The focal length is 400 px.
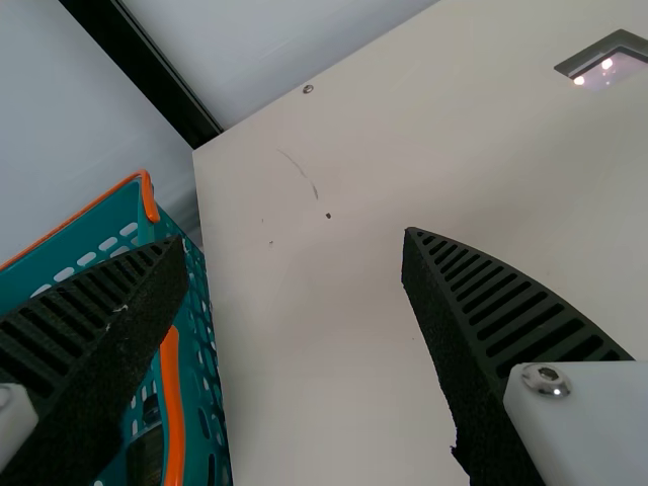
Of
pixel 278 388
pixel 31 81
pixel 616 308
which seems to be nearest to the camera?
pixel 616 308

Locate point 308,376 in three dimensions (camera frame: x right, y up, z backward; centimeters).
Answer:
(-1.1, -9.9, -28.0)

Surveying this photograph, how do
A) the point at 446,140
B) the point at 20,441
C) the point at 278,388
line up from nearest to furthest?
1. the point at 20,441
2. the point at 278,388
3. the point at 446,140

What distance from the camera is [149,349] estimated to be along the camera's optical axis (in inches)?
4.20

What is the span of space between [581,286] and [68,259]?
18.45 inches

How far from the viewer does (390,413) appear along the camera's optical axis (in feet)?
0.80

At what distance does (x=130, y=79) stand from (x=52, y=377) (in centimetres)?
43.8

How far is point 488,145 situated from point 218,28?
1.091 ft

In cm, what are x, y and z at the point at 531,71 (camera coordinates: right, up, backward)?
(18.5, 14.8, -35.0)

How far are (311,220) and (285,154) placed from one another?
102 mm

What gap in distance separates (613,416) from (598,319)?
20.7 cm

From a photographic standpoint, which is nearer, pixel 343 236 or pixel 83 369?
pixel 83 369

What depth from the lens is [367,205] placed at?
0.34 meters

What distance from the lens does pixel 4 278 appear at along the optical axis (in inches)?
16.09

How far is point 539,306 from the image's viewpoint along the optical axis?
8.8cm

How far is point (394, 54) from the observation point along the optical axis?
17.34 inches

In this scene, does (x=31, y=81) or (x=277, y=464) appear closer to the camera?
(x=277, y=464)

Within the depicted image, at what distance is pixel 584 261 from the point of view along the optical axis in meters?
0.25

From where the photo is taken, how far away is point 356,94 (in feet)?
1.41

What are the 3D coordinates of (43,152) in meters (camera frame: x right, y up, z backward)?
(-0.351, 0.105, -0.488)

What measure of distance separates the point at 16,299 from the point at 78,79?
254mm

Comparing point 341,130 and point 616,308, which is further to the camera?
point 341,130

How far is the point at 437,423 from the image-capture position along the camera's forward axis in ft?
0.76
